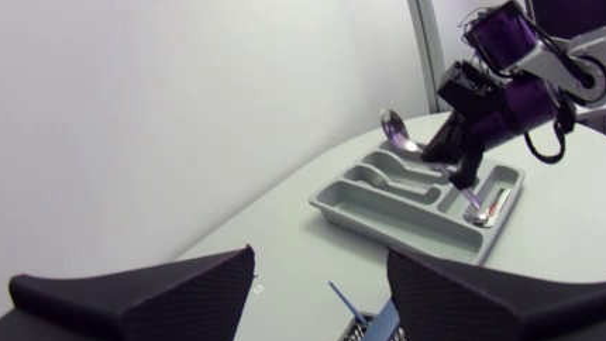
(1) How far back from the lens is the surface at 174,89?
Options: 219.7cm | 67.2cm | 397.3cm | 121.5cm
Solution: 67.2cm
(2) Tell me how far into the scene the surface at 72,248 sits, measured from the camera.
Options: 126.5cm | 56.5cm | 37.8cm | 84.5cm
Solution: 56.5cm
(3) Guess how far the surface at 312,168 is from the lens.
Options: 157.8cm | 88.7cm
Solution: 88.7cm
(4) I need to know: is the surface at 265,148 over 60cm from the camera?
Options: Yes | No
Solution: Yes
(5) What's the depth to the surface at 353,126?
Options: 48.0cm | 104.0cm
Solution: 104.0cm
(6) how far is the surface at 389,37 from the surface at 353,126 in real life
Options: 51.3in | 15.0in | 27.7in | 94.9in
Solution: 15.0in
